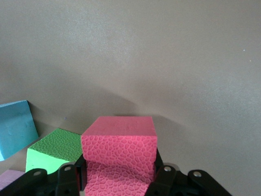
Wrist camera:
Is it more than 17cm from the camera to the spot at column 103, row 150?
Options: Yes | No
No
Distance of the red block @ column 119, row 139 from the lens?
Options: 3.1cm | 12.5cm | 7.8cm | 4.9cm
12.5cm
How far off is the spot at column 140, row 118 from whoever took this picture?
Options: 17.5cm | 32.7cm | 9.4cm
17.5cm
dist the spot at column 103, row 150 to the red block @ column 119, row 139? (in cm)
1.6cm
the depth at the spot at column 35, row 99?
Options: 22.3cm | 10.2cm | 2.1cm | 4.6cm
22.3cm
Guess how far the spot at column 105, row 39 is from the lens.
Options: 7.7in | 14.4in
7.7in
